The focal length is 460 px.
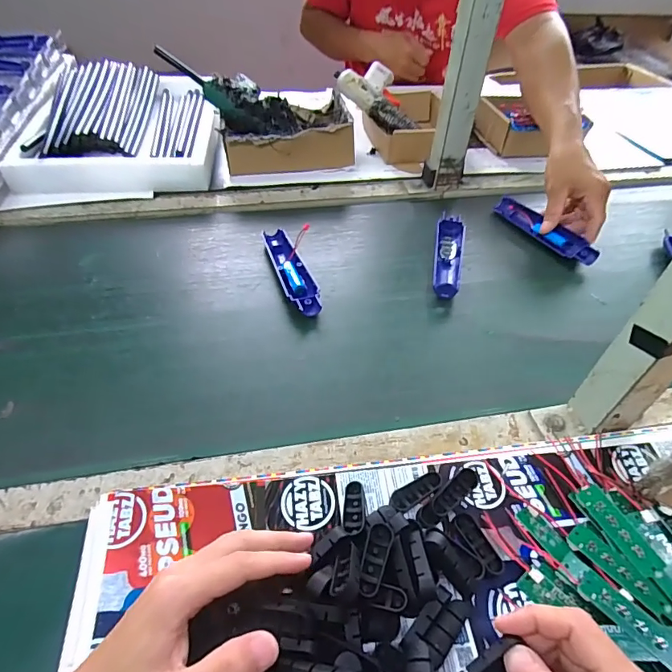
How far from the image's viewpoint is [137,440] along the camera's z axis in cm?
47.7

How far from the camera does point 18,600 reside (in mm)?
315

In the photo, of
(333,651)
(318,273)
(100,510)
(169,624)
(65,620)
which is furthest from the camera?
(318,273)

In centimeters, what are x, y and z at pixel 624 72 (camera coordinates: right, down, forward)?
(99.2, -90.3, 156.2)

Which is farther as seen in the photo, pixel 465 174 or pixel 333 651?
pixel 465 174

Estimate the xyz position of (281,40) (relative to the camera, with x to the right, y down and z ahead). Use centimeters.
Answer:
(-14.0, -76.1, 117.3)

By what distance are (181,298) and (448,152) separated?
0.450 m

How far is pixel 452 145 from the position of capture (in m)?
0.684

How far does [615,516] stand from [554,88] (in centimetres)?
62.5

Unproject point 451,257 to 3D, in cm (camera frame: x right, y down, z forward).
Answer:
(15.8, -10.7, 62.4)

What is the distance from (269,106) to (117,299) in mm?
403

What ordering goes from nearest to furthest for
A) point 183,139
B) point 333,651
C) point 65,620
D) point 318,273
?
point 333,651 < point 65,620 < point 318,273 < point 183,139

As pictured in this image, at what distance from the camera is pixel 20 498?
0.370 meters

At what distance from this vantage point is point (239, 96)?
72.5 cm

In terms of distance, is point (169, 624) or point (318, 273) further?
point (318, 273)

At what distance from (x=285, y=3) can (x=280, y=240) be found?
87.8cm

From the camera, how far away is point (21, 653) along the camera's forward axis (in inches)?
11.74

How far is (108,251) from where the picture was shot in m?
0.604

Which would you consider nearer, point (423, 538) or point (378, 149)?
point (423, 538)

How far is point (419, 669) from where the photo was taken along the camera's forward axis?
0.902ft

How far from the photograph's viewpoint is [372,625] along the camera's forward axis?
0.300 m

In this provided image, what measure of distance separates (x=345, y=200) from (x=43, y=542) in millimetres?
579

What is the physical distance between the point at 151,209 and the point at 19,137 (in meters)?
0.266
